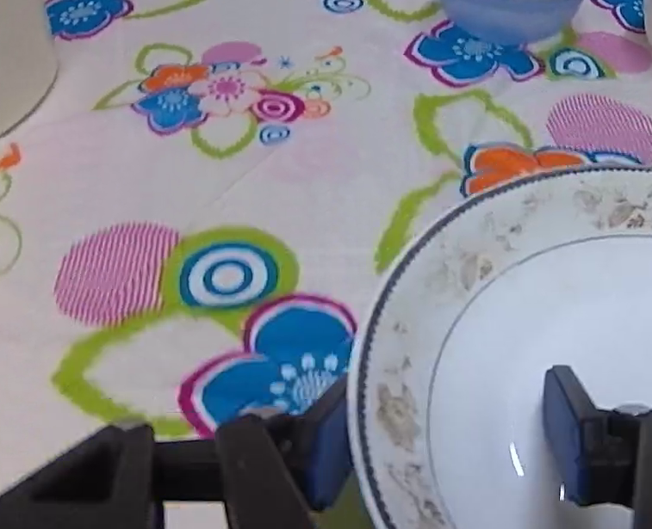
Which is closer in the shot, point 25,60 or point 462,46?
point 25,60

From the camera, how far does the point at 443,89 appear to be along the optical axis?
33.5cm

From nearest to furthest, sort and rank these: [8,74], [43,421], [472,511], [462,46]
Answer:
[472,511] → [43,421] → [8,74] → [462,46]

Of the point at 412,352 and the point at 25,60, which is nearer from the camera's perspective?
the point at 412,352

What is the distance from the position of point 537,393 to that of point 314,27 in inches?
11.66

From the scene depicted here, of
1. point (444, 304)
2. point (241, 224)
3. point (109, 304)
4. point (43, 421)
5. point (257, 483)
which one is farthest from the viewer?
point (241, 224)

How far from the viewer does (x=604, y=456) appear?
98mm

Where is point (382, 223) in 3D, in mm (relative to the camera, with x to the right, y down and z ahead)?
(24, -17, 269)

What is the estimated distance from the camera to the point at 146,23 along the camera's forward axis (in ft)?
1.31

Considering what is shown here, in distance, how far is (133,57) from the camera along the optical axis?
1.218 ft

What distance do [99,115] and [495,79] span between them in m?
0.22

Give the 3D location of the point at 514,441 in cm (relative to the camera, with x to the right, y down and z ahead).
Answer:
(4.5, 4.5, 15.1)

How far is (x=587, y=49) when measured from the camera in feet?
1.20

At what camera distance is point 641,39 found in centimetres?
37.8

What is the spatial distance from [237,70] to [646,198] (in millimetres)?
244

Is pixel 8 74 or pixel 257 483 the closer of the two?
pixel 257 483

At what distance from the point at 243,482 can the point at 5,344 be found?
0.19 meters

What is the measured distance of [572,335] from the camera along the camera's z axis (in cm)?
16.7

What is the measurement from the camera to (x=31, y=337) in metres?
0.24

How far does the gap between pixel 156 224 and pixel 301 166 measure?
0.238 feet

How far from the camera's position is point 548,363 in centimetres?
16.4

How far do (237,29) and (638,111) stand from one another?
25.0cm

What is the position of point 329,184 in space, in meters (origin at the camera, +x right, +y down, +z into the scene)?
(0.001, -0.036, 0.287)
